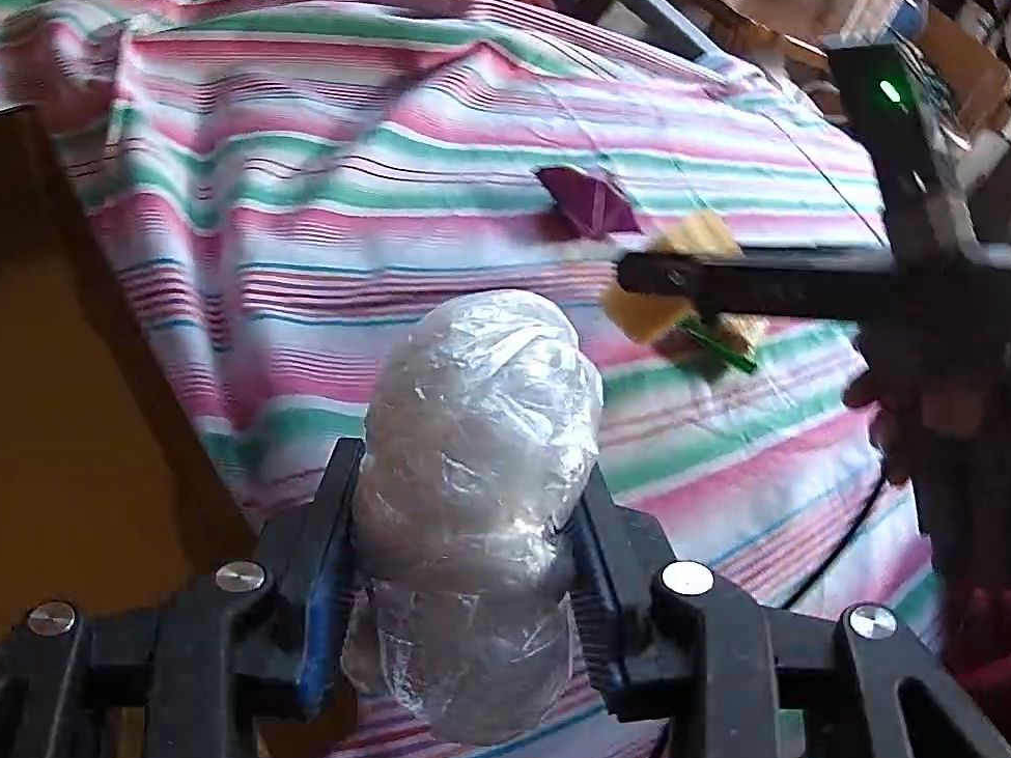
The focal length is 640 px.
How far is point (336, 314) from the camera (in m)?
0.271
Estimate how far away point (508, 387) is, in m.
0.102
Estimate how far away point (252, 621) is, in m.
0.069
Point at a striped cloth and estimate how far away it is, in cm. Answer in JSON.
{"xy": [293, 173], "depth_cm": 32.6}
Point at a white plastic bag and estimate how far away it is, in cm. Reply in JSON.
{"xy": [483, 416], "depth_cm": 9.7}
